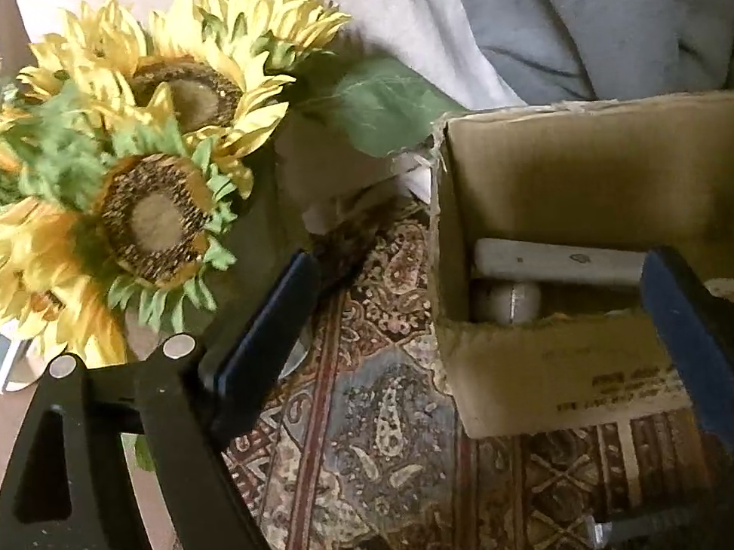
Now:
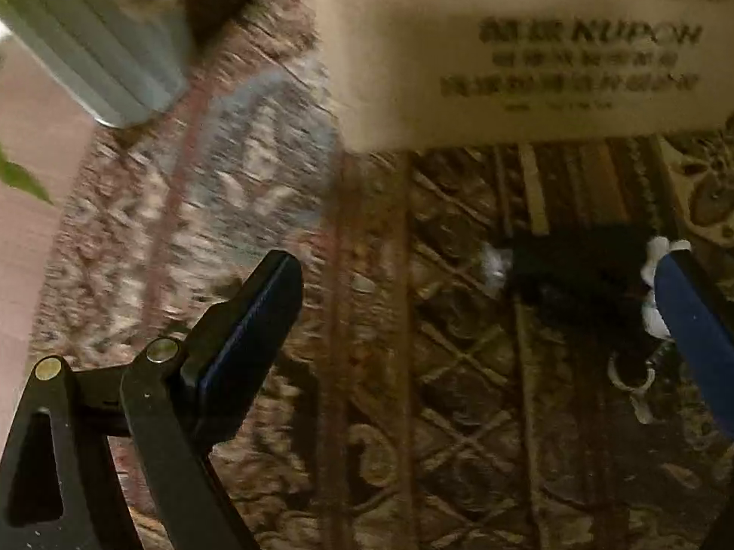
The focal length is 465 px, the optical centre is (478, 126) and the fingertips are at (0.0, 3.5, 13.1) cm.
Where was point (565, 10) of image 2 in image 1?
[661, 361]
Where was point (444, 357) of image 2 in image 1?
out of view
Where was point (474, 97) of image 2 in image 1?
[582, 408]
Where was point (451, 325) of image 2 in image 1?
out of view
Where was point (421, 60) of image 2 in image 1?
[538, 395]
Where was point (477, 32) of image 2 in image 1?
[589, 382]
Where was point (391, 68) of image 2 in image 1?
[514, 403]
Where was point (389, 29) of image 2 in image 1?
[512, 381]
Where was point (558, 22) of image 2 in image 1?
[656, 368]
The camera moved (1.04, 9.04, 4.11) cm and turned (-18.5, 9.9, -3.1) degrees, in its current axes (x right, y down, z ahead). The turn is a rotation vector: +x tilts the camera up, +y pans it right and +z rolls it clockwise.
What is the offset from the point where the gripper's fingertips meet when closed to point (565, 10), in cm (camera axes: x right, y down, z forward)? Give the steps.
Match in image 1: (661, 361)
Lens distortion: too large to triangulate
Estimated depth ≈ 17.4 cm
Right of the camera ≈ 3.4 cm
Down from the camera ≈ -4.5 cm
From the fingertips = (right, down, depth) − fingertips = (3.4, -4.5, 17.4) − (0.0, 3.5, 13.1) = (3.4, -8.0, 4.3) cm
Would the fingertips close on that exact spot? no
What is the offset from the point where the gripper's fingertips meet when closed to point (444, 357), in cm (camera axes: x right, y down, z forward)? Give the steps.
Match in image 1: out of view, so can't triangulate
Estimated depth ≈ 18.2 cm
Right of the camera ≈ -1.4 cm
Down from the camera ≈ 10.0 cm
From the fingertips = (right, down, depth) − fingertips = (-1.4, 10.0, 18.2) − (0.0, 3.5, 13.1) = (-1.4, 6.5, 5.1) cm
Would the fingertips close on that exact spot? no
